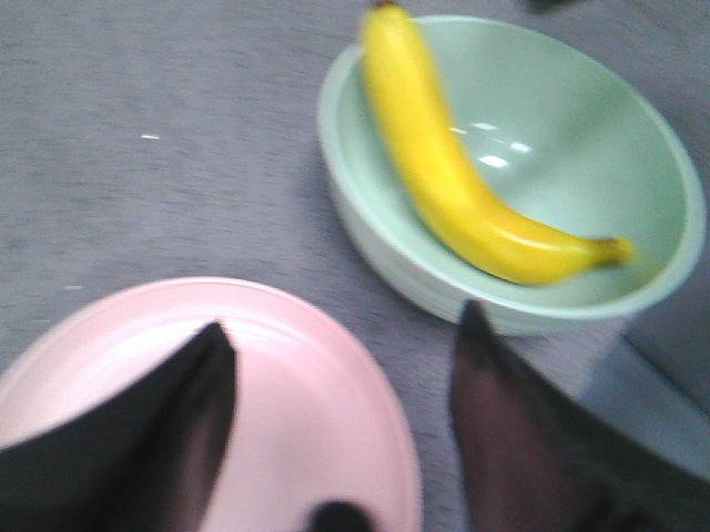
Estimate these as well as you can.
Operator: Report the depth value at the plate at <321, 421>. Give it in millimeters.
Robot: The depth is 277 millimeters.
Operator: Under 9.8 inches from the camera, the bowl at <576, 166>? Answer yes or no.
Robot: No.
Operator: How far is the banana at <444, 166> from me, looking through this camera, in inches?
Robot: Approximately 11.7 inches.
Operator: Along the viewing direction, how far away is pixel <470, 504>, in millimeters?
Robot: Around 103 millimeters.
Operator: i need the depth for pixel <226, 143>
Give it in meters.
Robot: Close to 0.370 meters.
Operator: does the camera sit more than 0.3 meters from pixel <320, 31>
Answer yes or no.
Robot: Yes.
